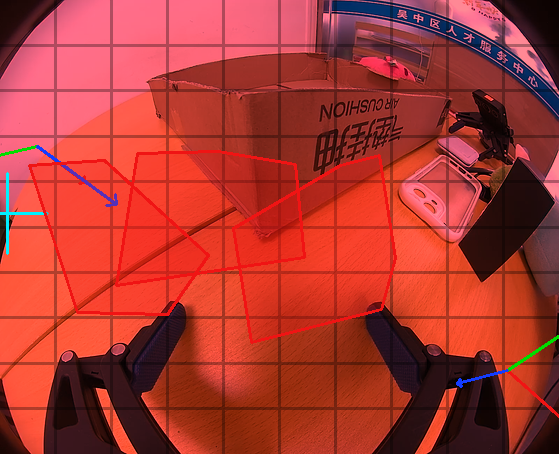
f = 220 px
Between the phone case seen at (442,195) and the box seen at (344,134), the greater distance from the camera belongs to the phone case.
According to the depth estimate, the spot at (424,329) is 101 mm from the camera.
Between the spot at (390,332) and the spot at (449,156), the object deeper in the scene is the spot at (449,156).
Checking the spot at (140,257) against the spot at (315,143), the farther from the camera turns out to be the spot at (140,257).
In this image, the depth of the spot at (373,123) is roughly 123 mm.
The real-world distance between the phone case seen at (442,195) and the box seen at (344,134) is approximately 144 mm.
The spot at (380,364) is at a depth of 92 mm.
